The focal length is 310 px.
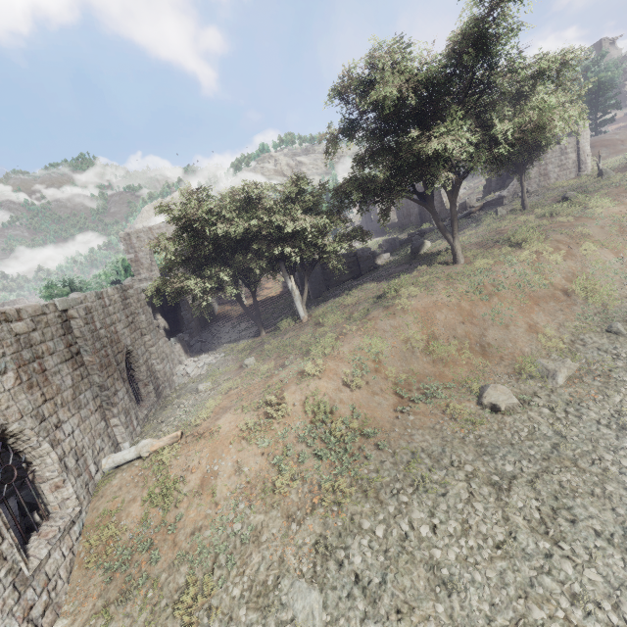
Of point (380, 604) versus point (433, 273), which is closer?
point (380, 604)

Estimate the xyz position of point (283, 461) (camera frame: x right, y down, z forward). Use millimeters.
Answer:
(-910, 4520, 9547)

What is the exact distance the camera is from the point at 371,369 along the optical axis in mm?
12641

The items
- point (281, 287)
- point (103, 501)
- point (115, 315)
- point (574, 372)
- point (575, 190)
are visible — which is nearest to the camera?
point (103, 501)

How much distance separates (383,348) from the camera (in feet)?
43.1

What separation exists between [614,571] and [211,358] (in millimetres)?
19277

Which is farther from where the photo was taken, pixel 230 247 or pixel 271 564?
pixel 230 247

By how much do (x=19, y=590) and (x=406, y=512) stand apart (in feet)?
29.2

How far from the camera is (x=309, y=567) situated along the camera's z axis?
24.1 ft

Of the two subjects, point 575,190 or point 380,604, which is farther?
point 575,190

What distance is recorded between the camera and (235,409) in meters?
11.4

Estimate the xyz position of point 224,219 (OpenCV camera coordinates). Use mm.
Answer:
(-4901, -5171, 17328)

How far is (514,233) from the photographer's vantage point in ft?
64.1

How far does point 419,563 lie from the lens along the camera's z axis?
7.09 metres

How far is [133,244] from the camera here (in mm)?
30172

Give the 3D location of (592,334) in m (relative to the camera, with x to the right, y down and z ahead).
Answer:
(11.50, 0.87, 12.94)

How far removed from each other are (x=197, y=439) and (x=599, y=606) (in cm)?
1052

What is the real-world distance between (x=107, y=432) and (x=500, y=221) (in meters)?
27.0

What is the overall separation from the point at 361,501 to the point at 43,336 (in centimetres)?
1069

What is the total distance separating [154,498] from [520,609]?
30.3 ft

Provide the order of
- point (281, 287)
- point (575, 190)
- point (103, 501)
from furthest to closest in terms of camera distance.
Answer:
point (281, 287), point (575, 190), point (103, 501)

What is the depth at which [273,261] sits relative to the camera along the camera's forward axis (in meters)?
18.0

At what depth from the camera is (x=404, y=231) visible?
4419 cm
